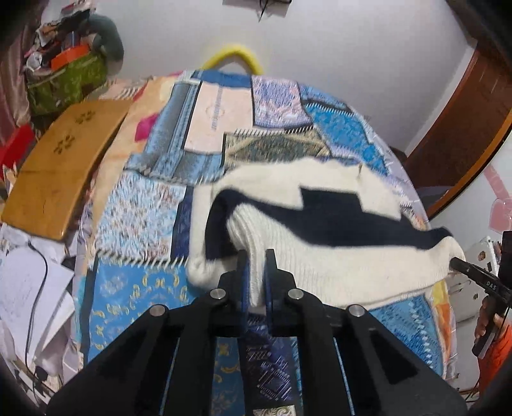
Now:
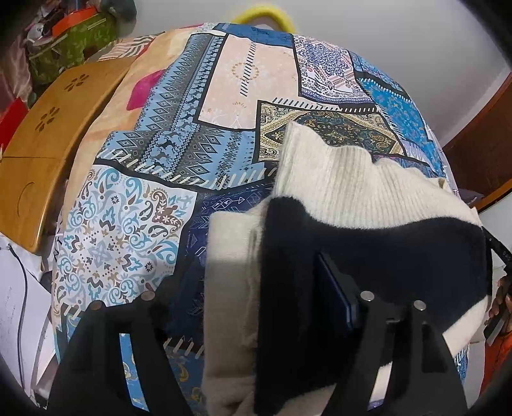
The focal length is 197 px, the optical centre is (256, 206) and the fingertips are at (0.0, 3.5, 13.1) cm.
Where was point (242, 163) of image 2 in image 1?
[212, 170]
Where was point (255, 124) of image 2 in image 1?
[221, 148]
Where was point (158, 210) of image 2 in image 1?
[164, 195]
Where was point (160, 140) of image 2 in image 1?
[162, 160]
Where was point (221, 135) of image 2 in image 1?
[200, 156]
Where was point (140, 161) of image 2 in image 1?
[151, 170]
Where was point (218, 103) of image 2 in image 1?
[196, 136]
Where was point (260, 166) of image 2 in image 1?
[222, 170]
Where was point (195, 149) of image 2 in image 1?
[184, 164]
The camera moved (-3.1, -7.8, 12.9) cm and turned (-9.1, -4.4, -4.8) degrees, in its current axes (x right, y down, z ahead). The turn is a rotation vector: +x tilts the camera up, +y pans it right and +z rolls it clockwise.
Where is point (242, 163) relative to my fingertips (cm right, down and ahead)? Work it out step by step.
Match in image 1: (212, 170)
Lens distortion: small
Corrected for the turn = (212, 170) rotated by (9.1, 4.4, 4.8) degrees = (231, 134)
Disparity in y = 134 - 163 = -29 px
Pixels from centre = 134 - 206 = -72 px
Depth = (focal length · move down - pixels from centre · move ahead) / disparity = (197 · (-7.8) - (-72) · 12.9) / (-29) = (-1536.6 - (-928.8)) / (-29) = -607.8 / (-29) = 21.0 cm
Right of the camera = (x - centre x) · depth / focal length = (242 - 256) · 21.0 / 197 = -1.5 cm
Down from the camera = (y - centre y) · depth / focal length = (163 - 206) · 21.0 / 197 = -4.6 cm
Offset = (right, down, depth) - fingertips = (-1.5, -4.6, 21.0) - (0.0, 3.5, 13.1) = (-1.5, -8.1, 7.9) cm
Between the fingers? no
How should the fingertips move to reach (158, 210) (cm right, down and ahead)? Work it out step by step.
Match in image 1: (164, 195)
Lens distortion: small
Corrected for the turn = (164, 195) rotated by (9.1, 4.4, 4.8) degrees = (182, 157)
Disparity in y = 157 - 210 = -53 px
Pixels from centre = 157 - 206 = -49 px
Depth = (focal length · move down - pixels from centre · move ahead) / disparity = (197 · (-7.8) - (-49) · 12.9) / (-53) = (-1536.6 - (-632.1)) / (-53) = -904.5 / (-53) = 17.1 cm
Right of the camera ≈ -9.4 cm
Down from the camera ≈ 0.4 cm
Offset = (right, down, depth) - fingertips = (-9.4, 0.4, 17.1) - (0.0, 3.5, 13.1) = (-9.4, -3.1, 4.0) cm
Between the fingers? no
